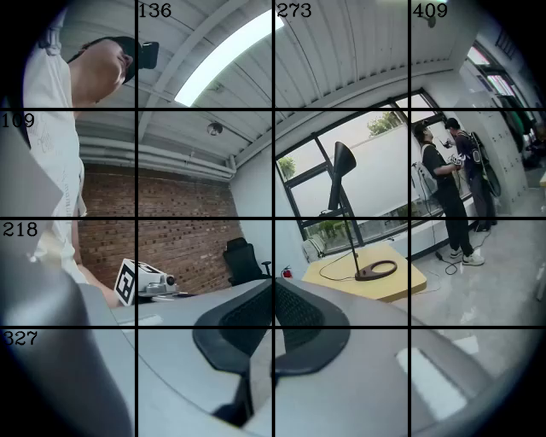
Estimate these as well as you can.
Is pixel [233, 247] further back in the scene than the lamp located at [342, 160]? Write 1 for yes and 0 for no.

1

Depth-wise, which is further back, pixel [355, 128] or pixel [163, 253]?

pixel [355, 128]

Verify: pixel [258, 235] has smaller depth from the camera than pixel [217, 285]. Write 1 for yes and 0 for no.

0

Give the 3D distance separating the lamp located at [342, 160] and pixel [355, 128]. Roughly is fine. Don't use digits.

two hundred twenty centimetres

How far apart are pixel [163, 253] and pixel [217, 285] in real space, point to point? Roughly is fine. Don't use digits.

ninety-three centimetres

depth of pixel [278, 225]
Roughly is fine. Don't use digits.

two hundred twenty-nine centimetres

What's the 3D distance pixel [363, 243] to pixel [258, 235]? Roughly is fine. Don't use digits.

one hundred eighty-eight centimetres

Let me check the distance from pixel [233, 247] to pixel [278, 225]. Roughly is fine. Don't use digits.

eighty-seven centimetres

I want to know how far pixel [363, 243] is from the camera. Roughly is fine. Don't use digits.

one hundred eighty-four centimetres

